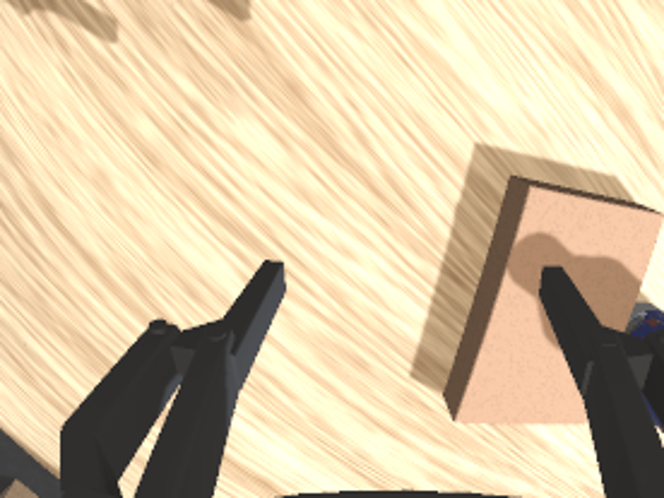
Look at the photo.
How much distance separates the camera from point (381,268), in centimetres? It's roughly 29.1 centimetres from the lens.
Give the depth of the box at (508,311) relative to the camera. (Unit: centimetres) Maybe 26.8 centimetres.
Which of point (145,236) and point (354,3) is at the front, depth-wise? I'd say point (354,3).
depth of point (633,85)
(Unit: centimetres) It's roughly 25.6 centimetres from the lens.
